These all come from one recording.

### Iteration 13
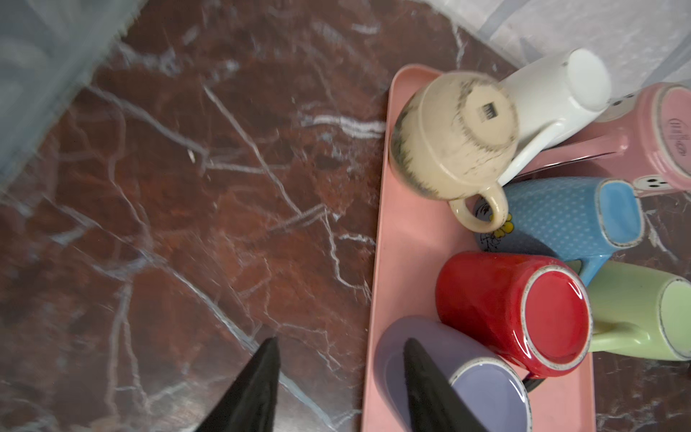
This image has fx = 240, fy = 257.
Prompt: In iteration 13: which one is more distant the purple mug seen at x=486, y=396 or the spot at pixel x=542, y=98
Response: The spot at pixel x=542, y=98


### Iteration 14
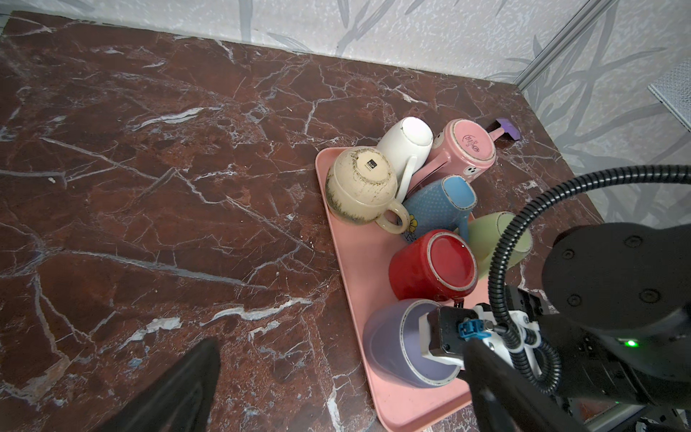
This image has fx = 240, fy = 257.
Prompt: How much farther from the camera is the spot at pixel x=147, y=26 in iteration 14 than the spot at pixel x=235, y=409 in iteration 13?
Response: 36.8 cm


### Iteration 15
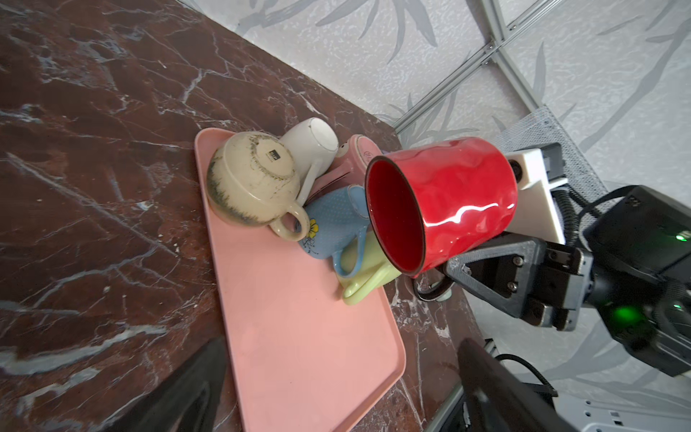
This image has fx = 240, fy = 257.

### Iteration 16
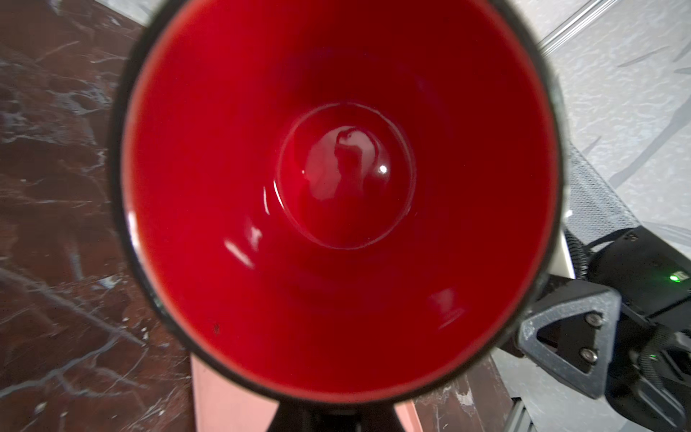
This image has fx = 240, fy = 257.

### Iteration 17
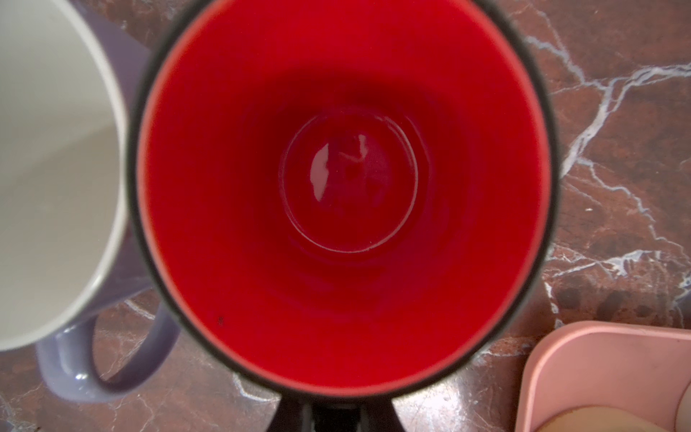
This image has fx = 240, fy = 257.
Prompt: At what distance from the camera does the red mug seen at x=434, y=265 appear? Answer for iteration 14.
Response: 28.7 cm


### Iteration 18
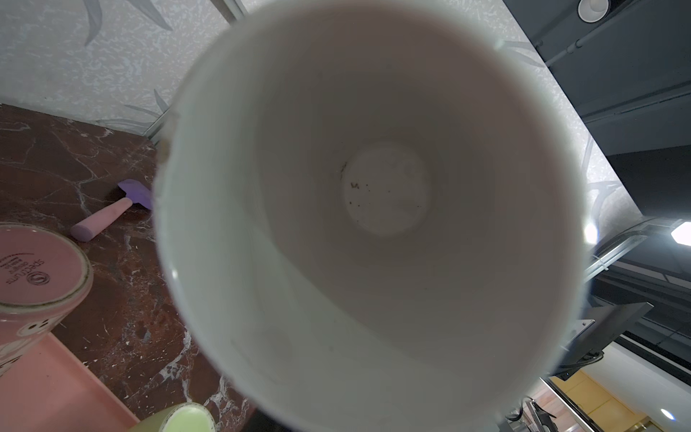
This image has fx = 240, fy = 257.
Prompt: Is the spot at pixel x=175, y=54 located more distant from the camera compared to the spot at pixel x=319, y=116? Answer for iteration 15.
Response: No

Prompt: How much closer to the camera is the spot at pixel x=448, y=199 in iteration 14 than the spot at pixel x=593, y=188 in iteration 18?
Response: 35.7 cm

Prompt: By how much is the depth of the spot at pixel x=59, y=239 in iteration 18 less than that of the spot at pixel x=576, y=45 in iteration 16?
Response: 39.9 cm

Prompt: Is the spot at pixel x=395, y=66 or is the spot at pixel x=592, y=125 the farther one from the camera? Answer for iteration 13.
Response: The spot at pixel x=395, y=66

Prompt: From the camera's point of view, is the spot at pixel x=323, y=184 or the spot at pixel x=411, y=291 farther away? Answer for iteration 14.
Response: The spot at pixel x=323, y=184

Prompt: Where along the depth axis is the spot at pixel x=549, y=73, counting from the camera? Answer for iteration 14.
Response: 71.3 cm

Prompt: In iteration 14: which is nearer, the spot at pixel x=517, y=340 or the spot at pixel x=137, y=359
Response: The spot at pixel x=517, y=340

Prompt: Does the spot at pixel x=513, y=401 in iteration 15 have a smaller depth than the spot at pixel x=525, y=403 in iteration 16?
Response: Yes

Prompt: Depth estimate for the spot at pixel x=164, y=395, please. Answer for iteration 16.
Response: 19.5 cm

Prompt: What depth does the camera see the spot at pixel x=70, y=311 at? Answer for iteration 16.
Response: 18.2 cm

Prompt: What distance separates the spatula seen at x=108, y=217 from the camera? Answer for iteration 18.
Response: 38.0 cm

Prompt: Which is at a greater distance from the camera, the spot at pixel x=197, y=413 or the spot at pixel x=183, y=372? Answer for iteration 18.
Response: The spot at pixel x=183, y=372

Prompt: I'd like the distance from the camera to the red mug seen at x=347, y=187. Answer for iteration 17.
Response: 12.7 cm

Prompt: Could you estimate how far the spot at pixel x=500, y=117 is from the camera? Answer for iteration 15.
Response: 72.4 cm

